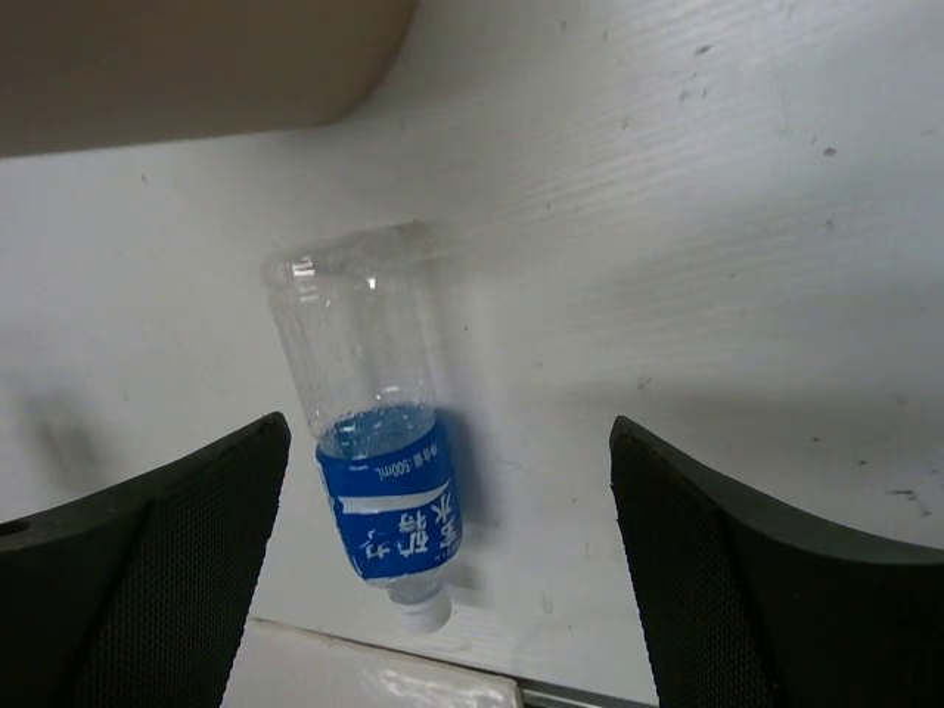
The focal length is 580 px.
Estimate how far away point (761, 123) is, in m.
0.194
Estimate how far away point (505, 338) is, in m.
0.271
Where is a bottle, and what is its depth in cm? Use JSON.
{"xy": [342, 298], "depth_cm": 31.2}
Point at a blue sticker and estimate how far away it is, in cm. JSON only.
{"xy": [394, 500], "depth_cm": 26.4}
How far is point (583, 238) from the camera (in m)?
0.238
